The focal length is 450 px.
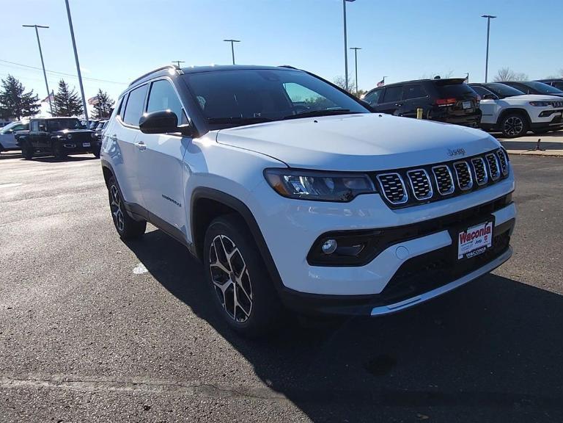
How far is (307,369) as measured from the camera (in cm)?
260

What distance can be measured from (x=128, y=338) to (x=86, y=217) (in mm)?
4198

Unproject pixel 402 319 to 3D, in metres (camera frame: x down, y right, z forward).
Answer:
(0.75, 0.85, 3.11)

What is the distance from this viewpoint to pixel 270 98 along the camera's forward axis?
3636 mm

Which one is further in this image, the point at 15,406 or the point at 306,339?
the point at 306,339

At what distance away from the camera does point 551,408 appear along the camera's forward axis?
2.16 metres

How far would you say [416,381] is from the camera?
2.43m

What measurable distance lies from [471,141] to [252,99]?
1.67 m

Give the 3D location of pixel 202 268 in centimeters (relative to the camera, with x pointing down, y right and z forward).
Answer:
(55, -76, 432)

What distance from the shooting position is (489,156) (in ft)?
9.21

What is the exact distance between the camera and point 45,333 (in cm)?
322

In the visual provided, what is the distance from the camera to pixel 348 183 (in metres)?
2.24

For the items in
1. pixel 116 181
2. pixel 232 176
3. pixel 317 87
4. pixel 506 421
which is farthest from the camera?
pixel 116 181

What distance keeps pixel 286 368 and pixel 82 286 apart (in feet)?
7.55

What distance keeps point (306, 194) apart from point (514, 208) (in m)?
1.55

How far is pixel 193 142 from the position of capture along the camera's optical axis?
10.2 feet

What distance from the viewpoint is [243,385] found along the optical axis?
8.20ft

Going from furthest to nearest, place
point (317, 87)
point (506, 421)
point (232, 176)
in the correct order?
point (317, 87) → point (232, 176) → point (506, 421)

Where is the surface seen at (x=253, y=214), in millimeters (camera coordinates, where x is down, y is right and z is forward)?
(18, -155, 2447)

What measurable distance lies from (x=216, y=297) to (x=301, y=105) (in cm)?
169

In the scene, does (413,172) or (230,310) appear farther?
(230,310)

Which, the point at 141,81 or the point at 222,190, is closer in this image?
the point at 222,190

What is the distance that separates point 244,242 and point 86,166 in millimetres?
14052
